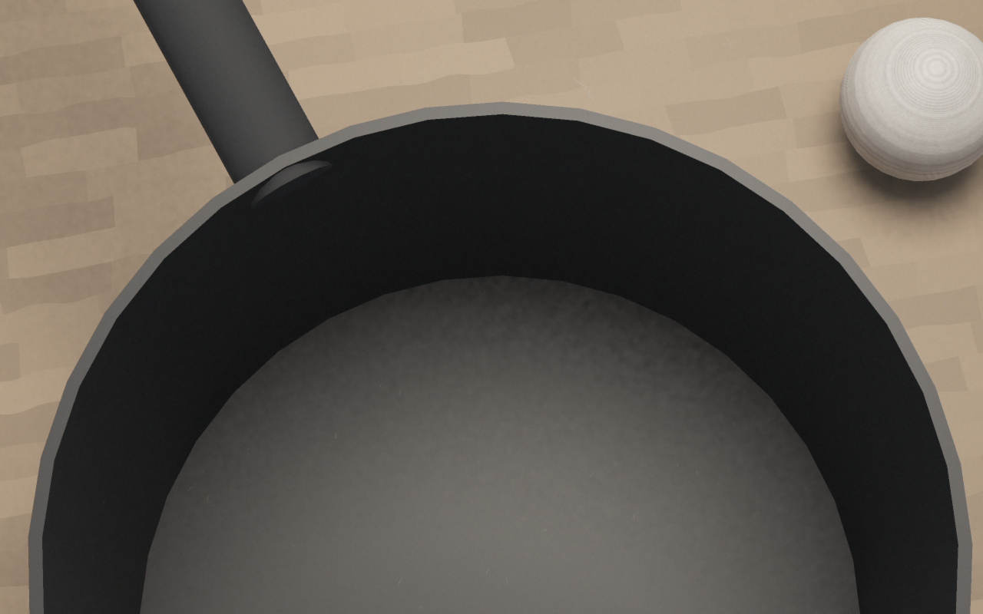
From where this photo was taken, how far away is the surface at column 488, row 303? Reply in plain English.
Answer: 23.3 inches from the camera.
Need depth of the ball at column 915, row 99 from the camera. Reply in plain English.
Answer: It's roughly 22.4 inches from the lens.
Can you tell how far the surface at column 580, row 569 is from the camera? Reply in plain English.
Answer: Roughly 22.5 inches from the viewpoint.
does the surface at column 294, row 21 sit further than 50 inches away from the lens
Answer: No.
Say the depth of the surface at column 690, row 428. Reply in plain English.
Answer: The depth is 22.9 inches.
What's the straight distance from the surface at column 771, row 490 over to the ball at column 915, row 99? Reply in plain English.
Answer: 4.3 inches
